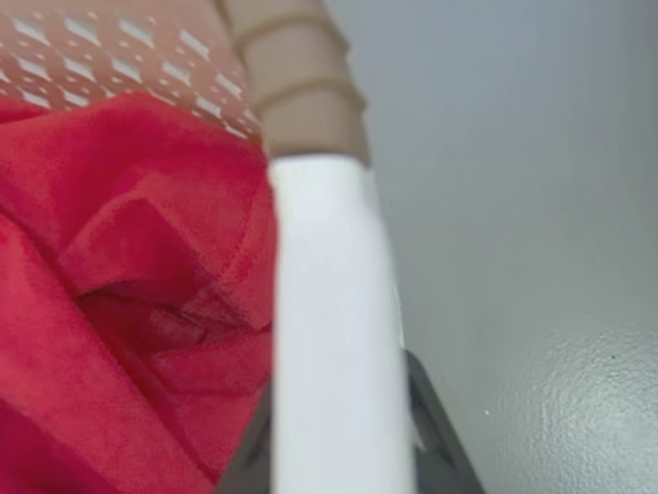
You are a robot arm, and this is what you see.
- So how far is the spot at (62, 132) from the spot at (210, 275) (centimetres)? A rough figure will do.
- It comes to 5 cm.
- From the camera's point of view, is the spot at (70, 482) or the spot at (7, 54) farther away?
- The spot at (7, 54) is the farther one.
- Tell me how far it is between the spot at (7, 54) and the spot at (49, 322). Answer in centimetres. A rough figure will do.
- About 8 cm, straight-line.
- From this vantage point, how far off is the spot at (62, 132) (centimetres)? A rough figure will do.
- 16 cm or so.
- I'd like the distance from the camera to the spot at (210, 275). Answer in centimetres. A rough figure will do.
- Maybe 16 cm.
